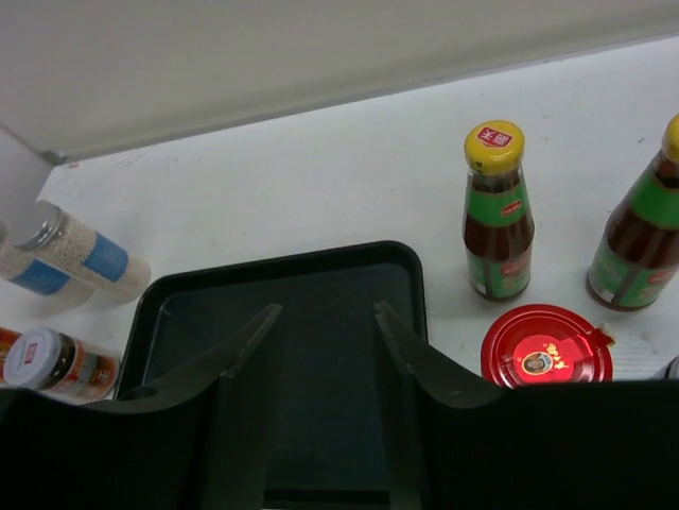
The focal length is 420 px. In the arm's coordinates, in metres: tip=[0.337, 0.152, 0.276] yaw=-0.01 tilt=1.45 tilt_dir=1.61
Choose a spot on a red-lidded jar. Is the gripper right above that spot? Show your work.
Red-lidded jar: at (538, 344)
Going straight down, the gripper lands at: (439, 435)
Error right in the picture ≈ 0.078 m
Error up in the picture ≈ 0.019 m
Picture right, in the arm's axes = (cos(yaw), sin(yaw)) = (cos(-0.01), sin(-0.01)) = (1.000, -0.010)
Picture up, in the arm's axes = (-sin(yaw), cos(yaw)) = (0.010, 1.000)
Move = error right × picture right + error up × picture up = 0.078 × (1.000, -0.010) + 0.019 × (0.010, 1.000) = (0.078, 0.018) m
Goal = tip + move = (0.337, 0.152) + (0.078, 0.018) = (0.415, 0.170) m
Length of the move = √(0.078² + 0.018²) = 0.080 m
Lined up (within 0.02 m)? 0.080 ≥ 0.02, so no
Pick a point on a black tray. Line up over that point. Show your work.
Black tray: at (329, 456)
Going straight down, the gripper lands at: (439, 435)
Error right in the picture ≈ -0.099 m
Error up in the picture ≈ -0.012 m
Picture right, in the arm's axes = (cos(yaw), sin(yaw)) = (cos(-0.01), sin(-0.01)) = (1.000, -0.010)
Picture up, in the arm's axes = (-sin(yaw), cos(yaw)) = (0.010, 1.000)
Move = error right × picture right + error up × picture up = -0.099 × (1.000, -0.010) + (-0.012) × (0.010, 1.000) = (-0.099, -0.011) m
Goal = tip + move = (0.337, 0.152) + (-0.099, -0.011) = (0.238, 0.141) m
Length of the move = √((-0.099)² + (-0.011)²) = 0.100 m
Lined up already (within 0.02 m)? 0.100 ≥ 0.02, so no
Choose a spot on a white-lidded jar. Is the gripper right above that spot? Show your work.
White-lidded jar: at (46, 233)
Going straight down, the gripper lands at: (439, 435)
Error right in the picture ≈ -0.350 m
Error up in the picture ≈ 0.189 m
Picture right, in the arm's axes = (cos(yaw), sin(yaw)) = (cos(-0.01), sin(-0.01)) = (1.000, -0.010)
Picture up, in the arm's axes = (-sin(yaw), cos(yaw)) = (0.010, 1.000)
Move = error right × picture right + error up × picture up = -0.350 × (1.000, -0.010) + 0.189 × (0.010, 1.000) = (-0.348, 0.193) m
Goal = tip + move = (0.337, 0.152) + (-0.348, 0.193) = (-0.011, 0.345) m
Length of the move = √((-0.348)² + 0.193²) = 0.398 m
Lined up (within 0.02 m)? 0.398 ≥ 0.02, so no
